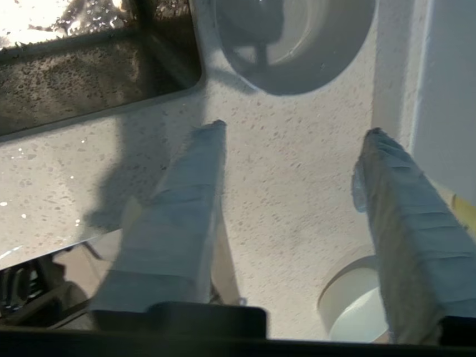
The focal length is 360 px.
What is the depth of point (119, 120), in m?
0.277
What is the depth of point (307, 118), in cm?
34.8
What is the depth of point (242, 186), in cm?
35.1
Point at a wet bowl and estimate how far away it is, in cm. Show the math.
Location: (293, 1)
Opposite edges: (216, 25), (369, 25)
Apparent span = 369 − 216 = 153 px
True span ≈ 12.2 cm
Distance from the camera = focal length × true span ÷ apparent span = 360 × 12.2 ÷ 153 = 28.7 cm
